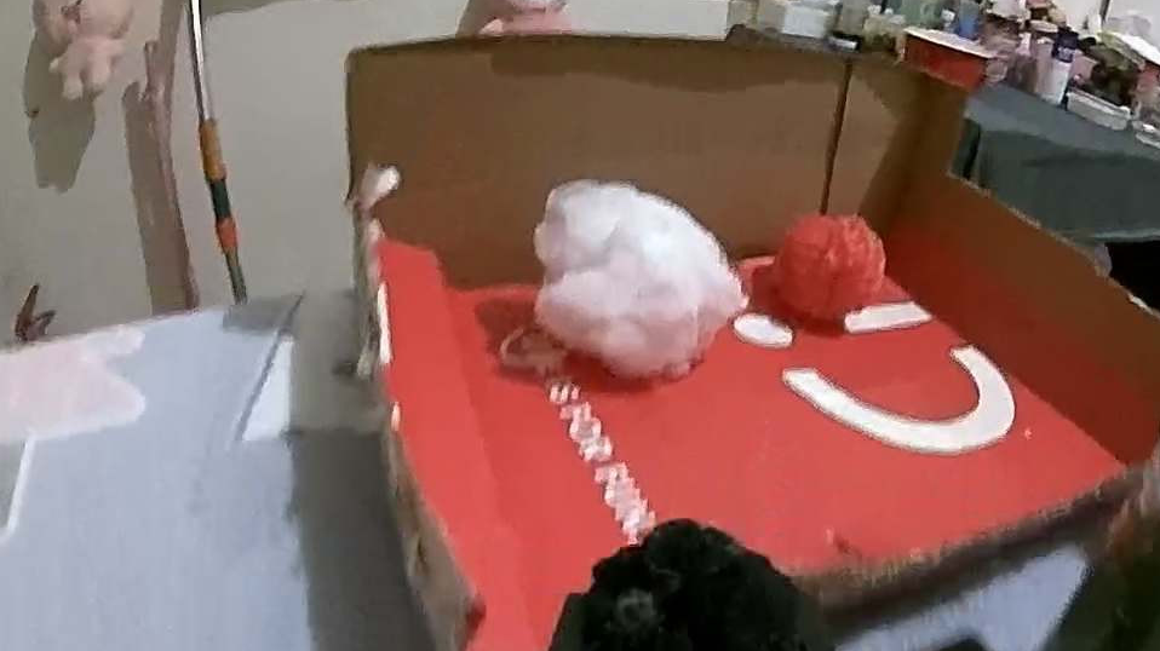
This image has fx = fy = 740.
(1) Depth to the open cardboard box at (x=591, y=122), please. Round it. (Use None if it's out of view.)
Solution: 36 centimeters
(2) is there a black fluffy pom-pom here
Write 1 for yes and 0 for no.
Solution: 1
